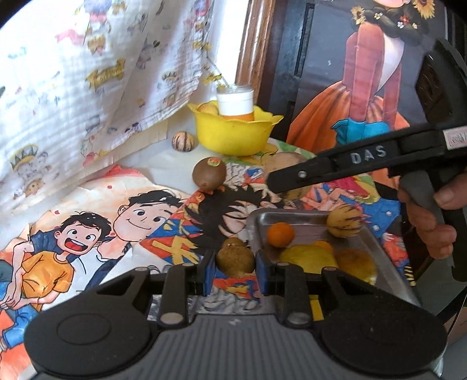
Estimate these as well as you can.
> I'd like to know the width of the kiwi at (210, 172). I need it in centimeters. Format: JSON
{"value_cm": 5.6}
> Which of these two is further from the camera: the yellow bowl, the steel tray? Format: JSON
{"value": "yellow bowl"}
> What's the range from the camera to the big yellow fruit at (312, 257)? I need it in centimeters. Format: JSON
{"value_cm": 19.1}
